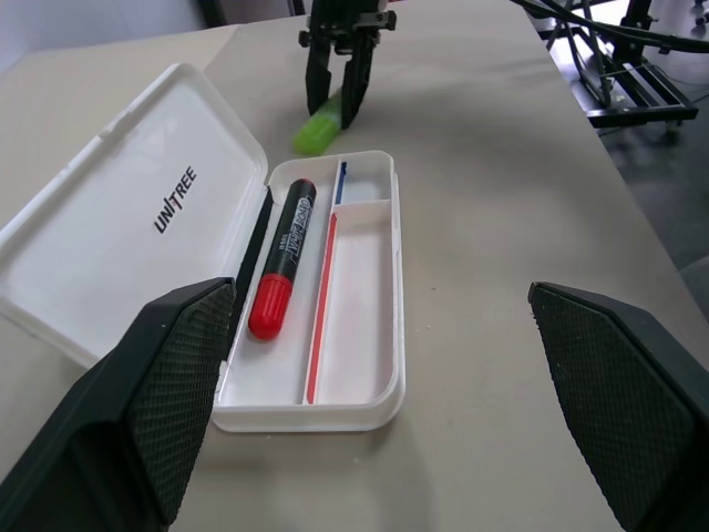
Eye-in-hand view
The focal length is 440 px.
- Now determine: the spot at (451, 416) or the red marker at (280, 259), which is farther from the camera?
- The red marker at (280, 259)
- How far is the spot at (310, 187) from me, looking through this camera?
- 0.254 metres
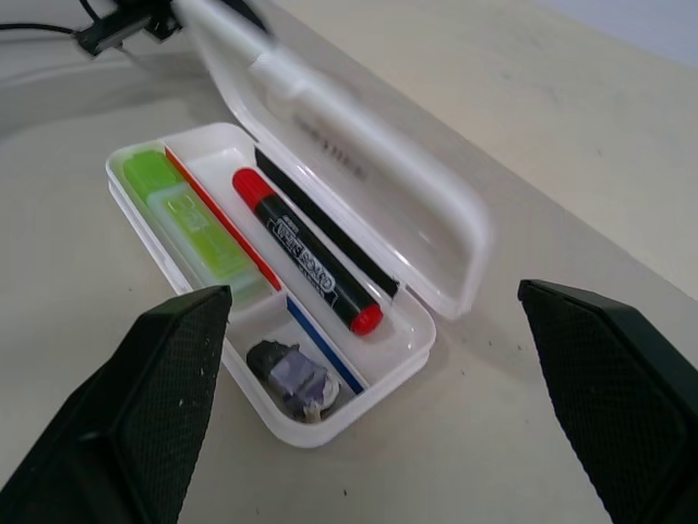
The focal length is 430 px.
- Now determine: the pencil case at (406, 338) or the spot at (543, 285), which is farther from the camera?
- The pencil case at (406, 338)
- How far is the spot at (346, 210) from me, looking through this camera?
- 0.236 metres
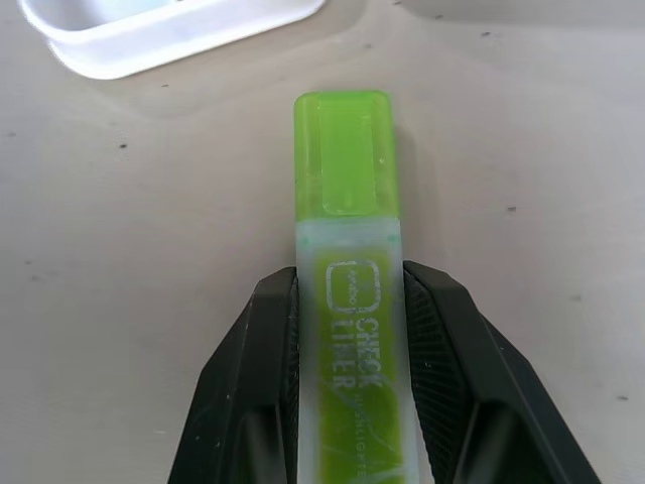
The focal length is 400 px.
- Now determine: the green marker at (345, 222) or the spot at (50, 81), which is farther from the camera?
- The spot at (50, 81)
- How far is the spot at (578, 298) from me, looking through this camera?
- 0.105 metres
